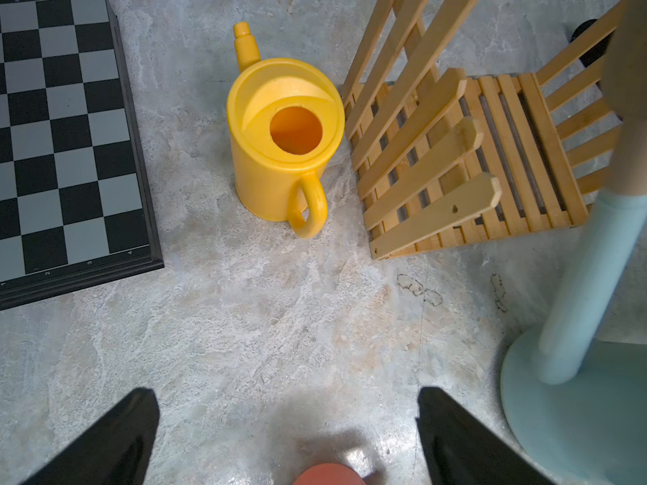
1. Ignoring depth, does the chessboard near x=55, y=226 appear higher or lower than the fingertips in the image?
Higher
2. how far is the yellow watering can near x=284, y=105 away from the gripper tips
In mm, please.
195 mm
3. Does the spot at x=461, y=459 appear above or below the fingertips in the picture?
Below
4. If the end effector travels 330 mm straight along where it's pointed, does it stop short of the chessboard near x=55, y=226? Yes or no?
No
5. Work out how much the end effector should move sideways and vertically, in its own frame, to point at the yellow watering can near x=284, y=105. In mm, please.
Left by 1 mm and up by 84 mm
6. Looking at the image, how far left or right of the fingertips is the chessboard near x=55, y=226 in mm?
Left by 215 mm
